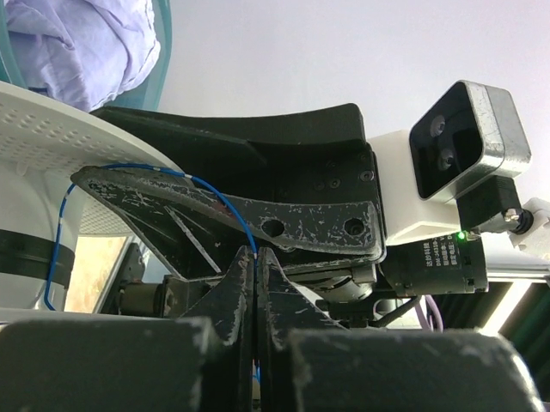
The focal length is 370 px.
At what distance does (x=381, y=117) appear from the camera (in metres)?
0.71

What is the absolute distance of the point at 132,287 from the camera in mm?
542

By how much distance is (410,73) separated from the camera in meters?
0.66

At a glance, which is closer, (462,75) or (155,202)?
(155,202)

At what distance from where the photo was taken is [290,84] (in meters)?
0.67

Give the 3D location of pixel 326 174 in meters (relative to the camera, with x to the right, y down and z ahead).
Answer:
(0.025, -0.015, 0.184)

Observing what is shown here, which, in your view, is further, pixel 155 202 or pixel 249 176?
pixel 249 176

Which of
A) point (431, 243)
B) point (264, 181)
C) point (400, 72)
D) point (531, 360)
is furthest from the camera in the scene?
point (531, 360)

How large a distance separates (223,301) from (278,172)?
0.11 m

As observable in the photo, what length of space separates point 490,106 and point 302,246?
9.5 centimetres

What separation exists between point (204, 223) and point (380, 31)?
570 millimetres

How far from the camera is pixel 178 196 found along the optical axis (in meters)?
0.15

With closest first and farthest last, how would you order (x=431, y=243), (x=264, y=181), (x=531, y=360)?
(x=264, y=181), (x=431, y=243), (x=531, y=360)

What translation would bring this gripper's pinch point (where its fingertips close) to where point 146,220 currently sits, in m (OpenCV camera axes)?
(-0.051, -0.013, 0.017)

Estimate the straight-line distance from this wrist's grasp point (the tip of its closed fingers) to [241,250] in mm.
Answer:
13

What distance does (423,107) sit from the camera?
2.277 ft

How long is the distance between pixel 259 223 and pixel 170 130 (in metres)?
0.06

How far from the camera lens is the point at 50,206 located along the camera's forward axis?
0.531 ft

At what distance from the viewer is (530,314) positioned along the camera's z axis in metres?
2.83

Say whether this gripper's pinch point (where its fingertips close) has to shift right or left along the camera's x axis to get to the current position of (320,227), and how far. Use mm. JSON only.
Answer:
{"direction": "right", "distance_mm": 26}

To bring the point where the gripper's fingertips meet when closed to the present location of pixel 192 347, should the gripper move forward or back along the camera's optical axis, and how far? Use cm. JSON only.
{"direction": "back", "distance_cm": 11.7}

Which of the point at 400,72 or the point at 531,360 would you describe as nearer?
the point at 400,72

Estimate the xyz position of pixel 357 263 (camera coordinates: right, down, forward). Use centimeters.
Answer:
(3.6, 2.6, 16.6)

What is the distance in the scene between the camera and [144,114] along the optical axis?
15.5 centimetres

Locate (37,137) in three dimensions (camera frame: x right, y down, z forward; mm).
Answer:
(-86, -25, 129)

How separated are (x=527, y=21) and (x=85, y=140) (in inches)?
28.07

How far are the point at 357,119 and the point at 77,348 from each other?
16.7cm
